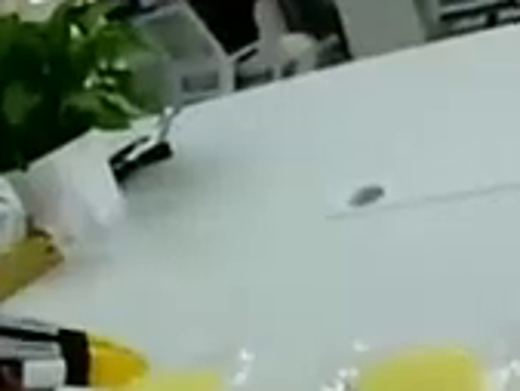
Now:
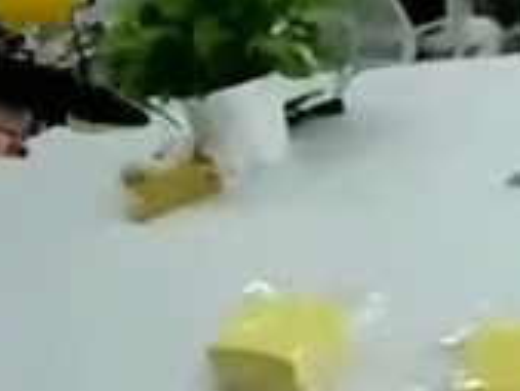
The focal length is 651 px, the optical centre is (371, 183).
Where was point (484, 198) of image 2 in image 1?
[334, 222]
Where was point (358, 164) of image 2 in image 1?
[198, 209]
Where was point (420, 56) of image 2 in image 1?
[239, 84]
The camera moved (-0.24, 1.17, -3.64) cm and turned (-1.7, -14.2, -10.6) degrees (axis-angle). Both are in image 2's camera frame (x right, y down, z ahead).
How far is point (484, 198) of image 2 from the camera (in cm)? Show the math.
In image 1: (334, 222)
Lens distortion: small
Without the rotation = (334, 222) rotated by (1.7, 14.2, 10.6) degrees = (491, 211)
Shift in y = 211 - 198 = 13 px
Pixels from centre = 211 - 183 = 28 px
Depth = (focal length * move down - pixels from centre * move ahead) / shift = (651 * 1.17 - 28 * (-3.64)) / 13 = (761.67 - (-101.92)) / 13 = 863.59 / 13 = 66.4 cm
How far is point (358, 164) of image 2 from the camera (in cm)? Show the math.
In image 1: (198, 209)
Lens distortion: small
Without the rotation = (198, 209) rotated by (1.7, 14.2, 10.6) degrees = (362, 173)
Shift in y = 173 - 164 = 9 px, too small to triangulate
Estimated depth ≈ 86.4 cm
